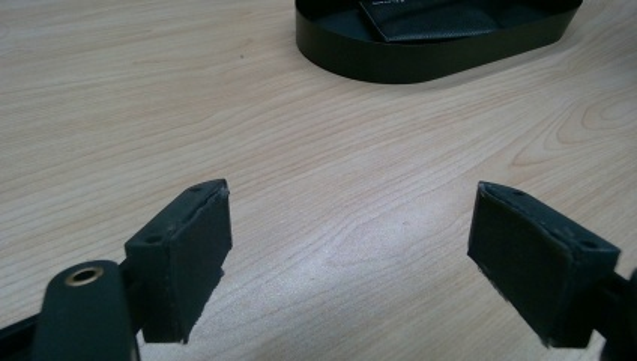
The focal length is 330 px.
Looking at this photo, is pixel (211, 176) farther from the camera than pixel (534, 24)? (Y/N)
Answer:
N
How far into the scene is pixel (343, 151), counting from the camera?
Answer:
About 7.7in
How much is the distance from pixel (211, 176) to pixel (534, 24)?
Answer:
About 11.4in
